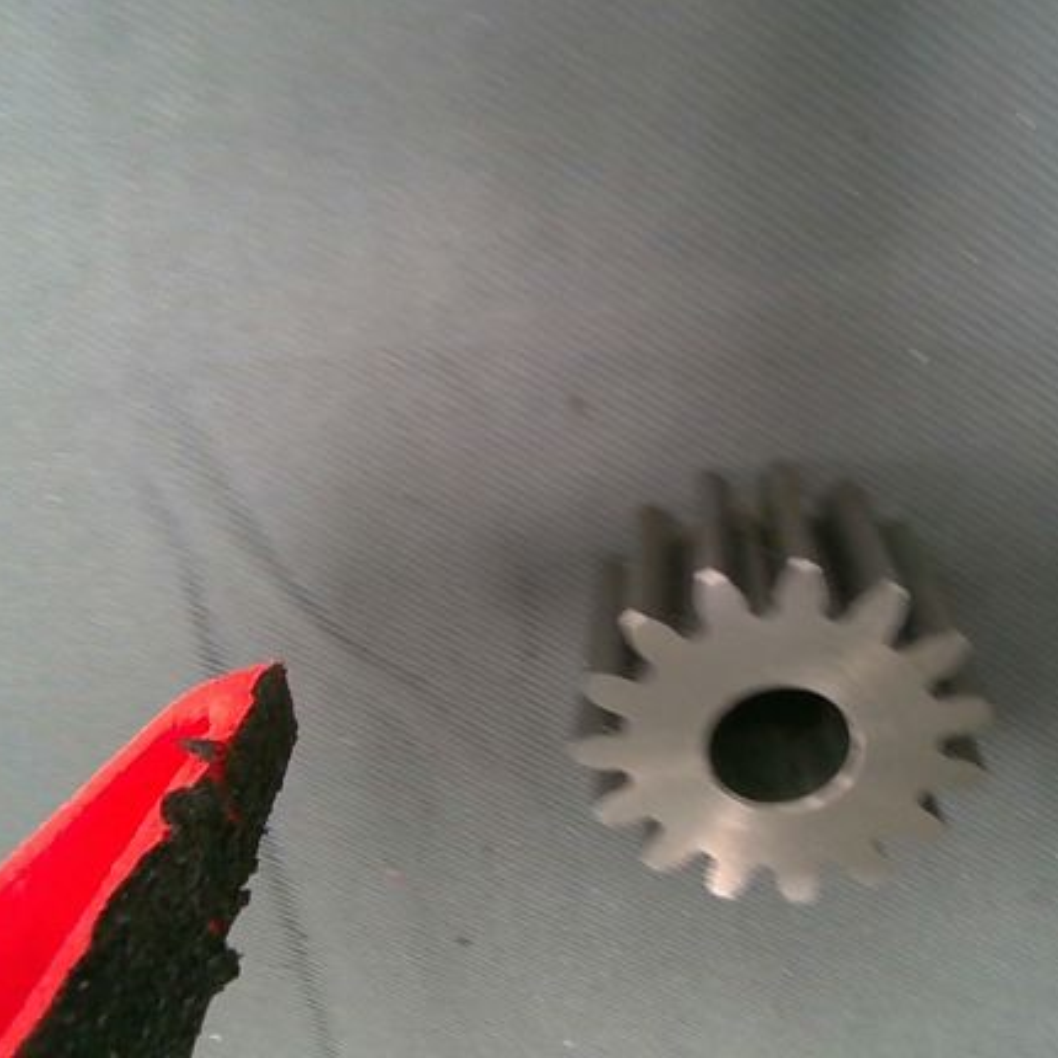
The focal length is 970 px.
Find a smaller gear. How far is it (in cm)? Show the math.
Location: (781, 727)
Edge pixels: (753, 877), (831, 491)
Apparent size = √((831 - 753)² + (877 - 491)²) = 394 px
Physical size ≈ 4.5 cm
Distance from the camera = focal length × physical size / apparent size = 970 × 4.5 / 394 = 11.1 cm
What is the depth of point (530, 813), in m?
0.137
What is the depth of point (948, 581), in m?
0.120
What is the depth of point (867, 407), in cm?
11.1
